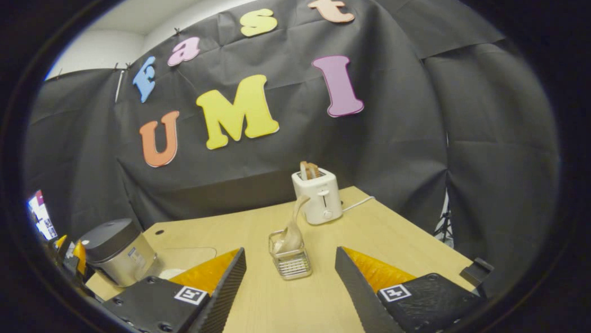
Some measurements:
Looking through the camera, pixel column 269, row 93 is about 72 cm away.
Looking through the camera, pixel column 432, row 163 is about 65 cm away.
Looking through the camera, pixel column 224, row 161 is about 79 cm away.
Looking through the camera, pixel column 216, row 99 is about 76 cm away.
